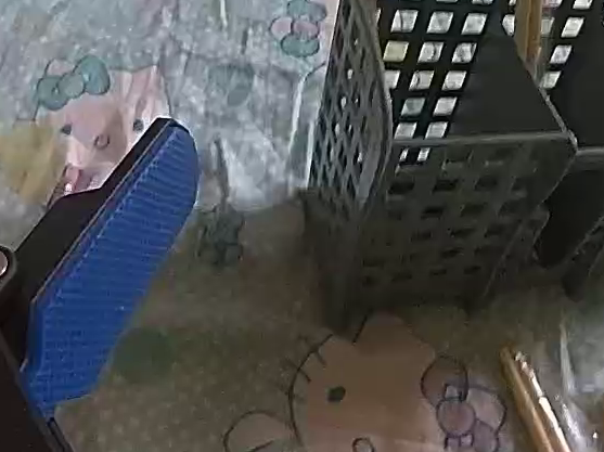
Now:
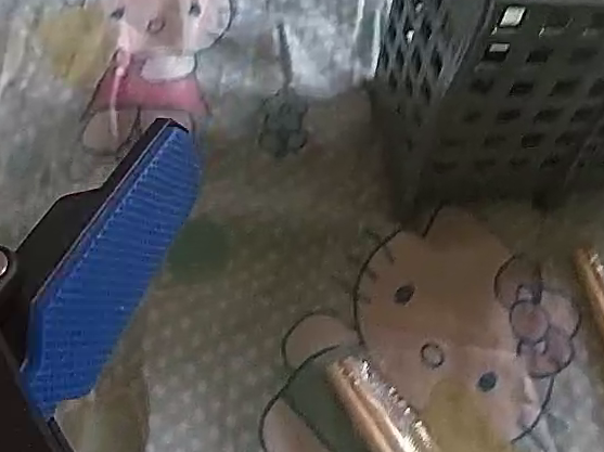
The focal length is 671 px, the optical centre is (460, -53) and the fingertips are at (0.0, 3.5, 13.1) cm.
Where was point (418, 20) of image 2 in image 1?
[336, 146]
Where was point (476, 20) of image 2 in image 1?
[378, 161]
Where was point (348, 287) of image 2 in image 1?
[284, 389]
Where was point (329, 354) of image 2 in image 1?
[267, 449]
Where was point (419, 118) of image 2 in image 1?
[341, 238]
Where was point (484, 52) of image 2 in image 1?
[389, 187]
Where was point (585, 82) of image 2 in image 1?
[493, 205]
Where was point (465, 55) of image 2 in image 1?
[372, 190]
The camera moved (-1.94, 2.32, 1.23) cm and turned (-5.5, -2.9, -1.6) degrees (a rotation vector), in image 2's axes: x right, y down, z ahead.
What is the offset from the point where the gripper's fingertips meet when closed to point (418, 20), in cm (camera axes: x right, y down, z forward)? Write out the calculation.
Match in image 1: (336, 146)
Lens distortion: too large to triangulate
Estimated depth ≈ 22.1 cm
Right of the camera = (x − centre x) × depth ÷ focal length = (418 − 460) × 22.1 ÷ 671 = -1.4 cm
Down from the camera = (y − centre y) × depth ÷ focal length = (20 − (-53)) × 22.1 ÷ 671 = 2.4 cm
Offset = (right, down, depth) − fingertips = (-1.4, 2.4, 22.1) − (0.0, 3.5, 13.1) = (-1.4, -1.1, 9.0) cm
Between the fingers? no
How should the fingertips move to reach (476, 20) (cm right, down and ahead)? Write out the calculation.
Match in image 1: (378, 161)
Lens distortion: too large to triangulate
Estimated depth ≈ 17.3 cm
Right of the camera = (x − centre x) × depth ÷ focal length = (476 − 460) × 17.3 ÷ 671 = 0.4 cm
Down from the camera = (y − centre y) × depth ÷ focal length = (20 − (-53)) × 17.3 ÷ 671 = 1.9 cm
Offset = (right, down, depth) − fingertips = (0.4, 1.9, 17.3) − (0.0, 3.5, 13.1) = (0.4, -1.6, 4.2) cm
Between the fingers? no
